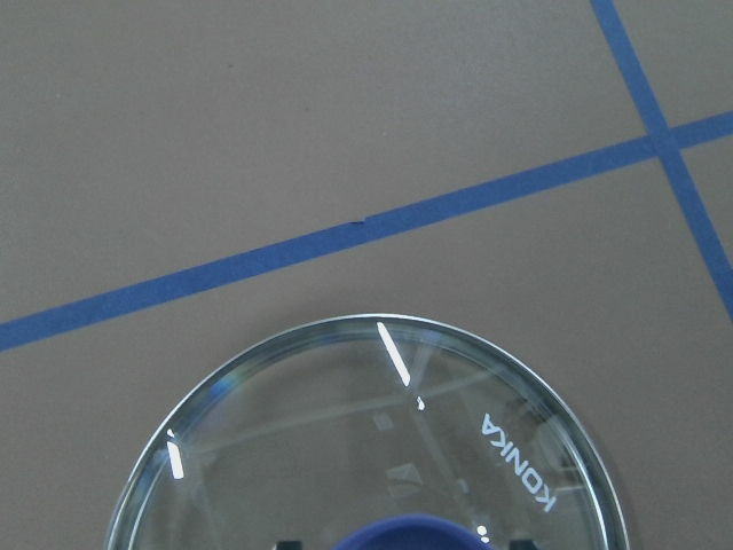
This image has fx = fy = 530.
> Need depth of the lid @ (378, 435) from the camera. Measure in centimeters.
19.7
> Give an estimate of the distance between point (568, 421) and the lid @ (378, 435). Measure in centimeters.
7.1
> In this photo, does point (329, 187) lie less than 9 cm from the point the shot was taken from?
no
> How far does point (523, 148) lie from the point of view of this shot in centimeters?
22.1
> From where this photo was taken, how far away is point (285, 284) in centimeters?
20.5
